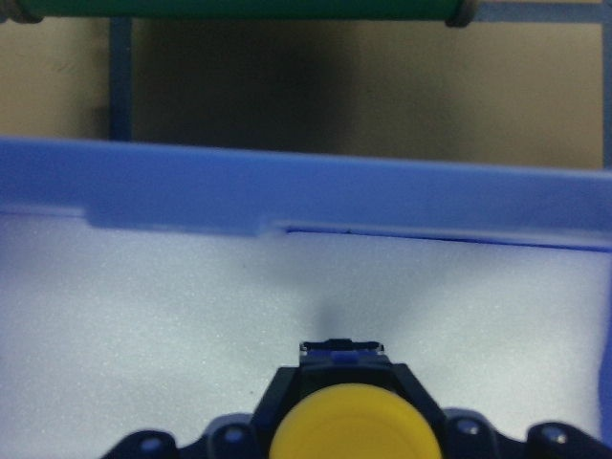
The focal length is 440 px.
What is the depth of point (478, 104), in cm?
21.3
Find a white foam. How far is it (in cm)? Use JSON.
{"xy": [132, 330], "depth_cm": 19.1}
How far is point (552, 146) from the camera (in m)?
0.21
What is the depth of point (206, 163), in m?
0.07
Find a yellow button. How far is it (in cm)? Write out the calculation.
Location: (345, 421)
Edges: (282, 421), (426, 421)
Size in the image = 426 - 282 = 144 px
True size ≈ 3.5 cm
Depth = focal length × true size / size in the image = 440 × 3.5 / 144 = 10.7 cm
